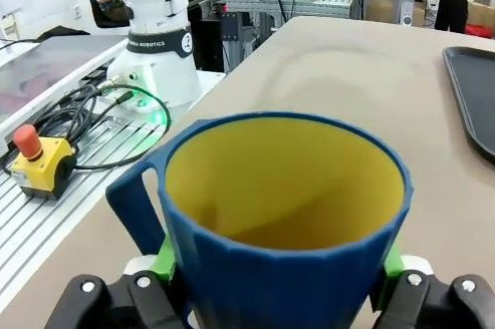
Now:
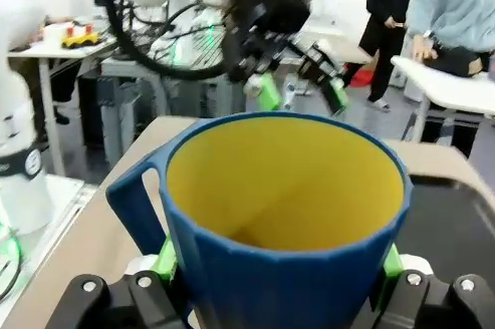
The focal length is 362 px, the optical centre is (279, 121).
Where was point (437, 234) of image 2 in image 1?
out of view
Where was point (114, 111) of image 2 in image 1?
[238, 44]
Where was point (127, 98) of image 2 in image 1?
[246, 39]
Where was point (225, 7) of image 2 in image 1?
out of view
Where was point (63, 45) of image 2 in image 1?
out of view
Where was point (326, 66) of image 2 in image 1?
out of view
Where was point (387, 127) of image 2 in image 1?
out of view
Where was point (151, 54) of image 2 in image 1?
out of view
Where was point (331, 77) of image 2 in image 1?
out of view
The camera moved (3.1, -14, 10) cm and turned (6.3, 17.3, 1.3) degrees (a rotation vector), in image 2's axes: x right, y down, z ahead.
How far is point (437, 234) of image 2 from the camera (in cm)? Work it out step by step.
Match in image 1: out of view, so can't triangulate
Depth by eye ≈ 42.1 cm
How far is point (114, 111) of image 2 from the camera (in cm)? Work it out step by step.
Match in image 1: (238, 44)
Lens distortion: too large to triangulate
Depth by eye ≈ 162.6 cm
